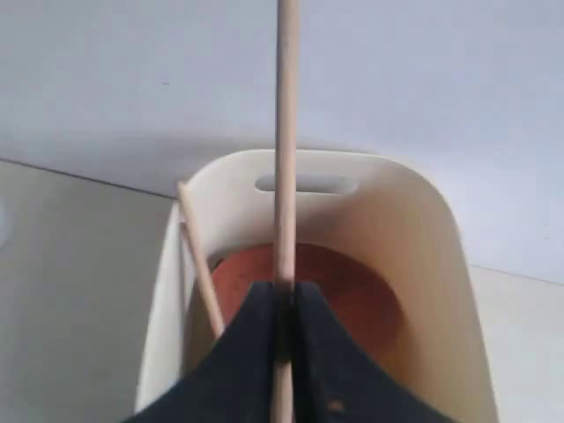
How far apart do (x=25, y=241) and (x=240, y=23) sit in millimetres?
297

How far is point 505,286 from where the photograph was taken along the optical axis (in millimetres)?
413

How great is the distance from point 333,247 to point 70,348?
0.779ft

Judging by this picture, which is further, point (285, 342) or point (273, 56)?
point (273, 56)

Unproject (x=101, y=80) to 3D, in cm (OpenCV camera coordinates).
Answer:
(-12.8, -8.1, 31.4)

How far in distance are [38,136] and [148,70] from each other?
16.1 centimetres

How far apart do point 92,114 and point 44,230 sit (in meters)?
0.134

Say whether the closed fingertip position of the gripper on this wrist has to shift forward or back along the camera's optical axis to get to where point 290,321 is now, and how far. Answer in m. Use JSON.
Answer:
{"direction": "back", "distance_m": 0.023}

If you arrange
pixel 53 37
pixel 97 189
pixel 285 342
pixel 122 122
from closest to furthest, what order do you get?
pixel 285 342
pixel 53 37
pixel 122 122
pixel 97 189

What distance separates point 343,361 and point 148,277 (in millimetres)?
346

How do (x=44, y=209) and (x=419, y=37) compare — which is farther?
(x=44, y=209)

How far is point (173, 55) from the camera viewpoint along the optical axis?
27.9 cm

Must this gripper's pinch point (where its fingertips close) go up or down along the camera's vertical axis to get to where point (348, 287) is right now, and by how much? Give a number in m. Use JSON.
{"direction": "down", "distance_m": 0.049}

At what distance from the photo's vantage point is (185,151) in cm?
36.4

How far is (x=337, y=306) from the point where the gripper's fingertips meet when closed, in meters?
0.256

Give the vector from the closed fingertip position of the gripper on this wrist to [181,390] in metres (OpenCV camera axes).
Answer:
(-0.015, -0.001, -0.052)

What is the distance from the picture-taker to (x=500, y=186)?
33.4 centimetres

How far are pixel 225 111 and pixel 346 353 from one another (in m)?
0.255

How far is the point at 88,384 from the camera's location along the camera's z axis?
1.148 feet

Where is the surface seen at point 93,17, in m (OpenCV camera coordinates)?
(-0.113, -0.107, 0.265)

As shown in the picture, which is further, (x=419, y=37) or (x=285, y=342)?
(x=419, y=37)

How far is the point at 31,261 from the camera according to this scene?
1.290ft

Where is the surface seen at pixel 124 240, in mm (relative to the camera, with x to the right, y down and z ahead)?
(-147, 43, 410)

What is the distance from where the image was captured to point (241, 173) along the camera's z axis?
0.310 meters

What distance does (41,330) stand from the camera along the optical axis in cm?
36.6

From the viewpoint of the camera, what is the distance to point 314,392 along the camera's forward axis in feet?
0.223

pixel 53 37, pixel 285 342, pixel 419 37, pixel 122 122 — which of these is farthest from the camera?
pixel 122 122
